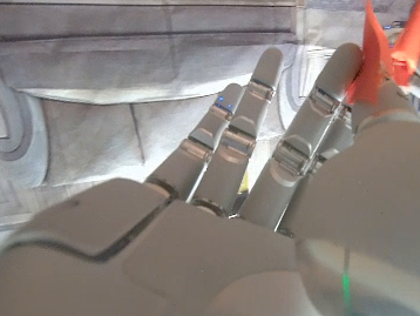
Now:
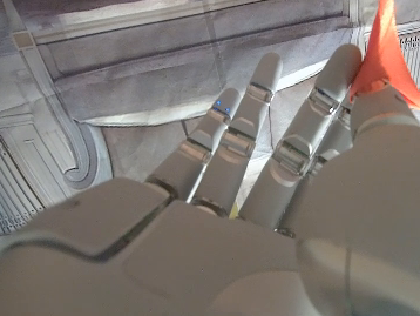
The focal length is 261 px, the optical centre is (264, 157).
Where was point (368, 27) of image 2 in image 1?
[312, 46]
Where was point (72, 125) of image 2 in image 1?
[7, 92]
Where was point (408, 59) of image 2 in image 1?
hidden
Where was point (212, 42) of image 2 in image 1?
[168, 34]
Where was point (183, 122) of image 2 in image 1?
[132, 105]
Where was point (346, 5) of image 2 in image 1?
[293, 24]
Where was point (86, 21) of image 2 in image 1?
out of view
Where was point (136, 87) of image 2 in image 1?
[85, 64]
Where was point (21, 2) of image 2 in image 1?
out of view
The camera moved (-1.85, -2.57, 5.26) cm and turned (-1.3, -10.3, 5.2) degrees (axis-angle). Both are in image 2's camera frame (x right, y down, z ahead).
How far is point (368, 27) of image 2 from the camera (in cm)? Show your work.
Same point in image 1: (312, 46)
Lens distortion: small, but non-square pixels can throw off triangulation
Estimated depth ~ 57.4 cm
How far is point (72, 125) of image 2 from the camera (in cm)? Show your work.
Same point in image 1: (7, 92)
Lens distortion: small, but non-square pixels can throw off triangulation
Estimated depth ~ 48.7 cm
